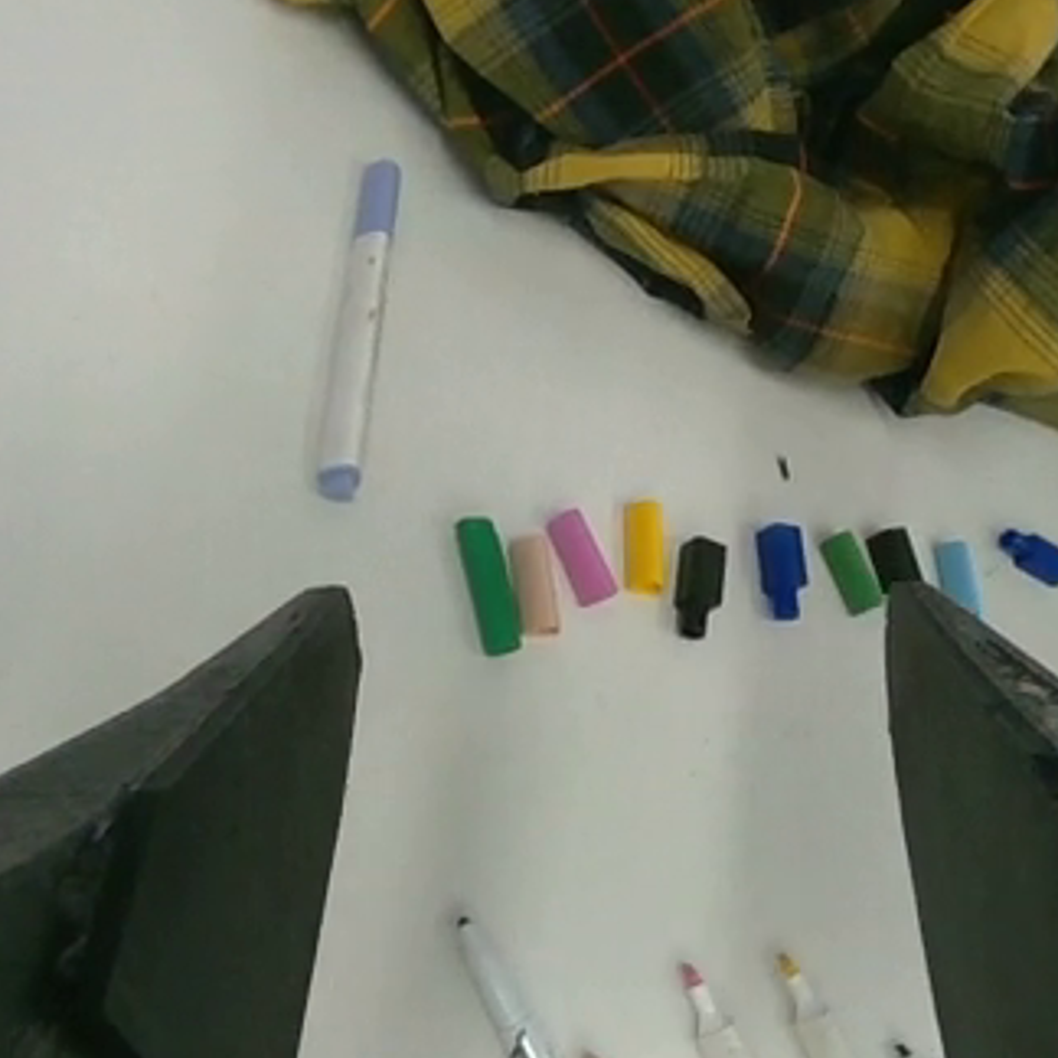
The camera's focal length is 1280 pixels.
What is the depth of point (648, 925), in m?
0.376
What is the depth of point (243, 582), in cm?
35.2
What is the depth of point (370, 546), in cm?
37.7
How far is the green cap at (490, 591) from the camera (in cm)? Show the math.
Real size ~ 4.2 cm
Endpoints: (472, 516), (506, 652)
Size in the image = sqrt((506 - 472)**2 + (652 - 516)**2) = 140 px
Distance from the camera = focal length * real size / size in the image = 1280 * 4.2 / 140 = 38.4 cm
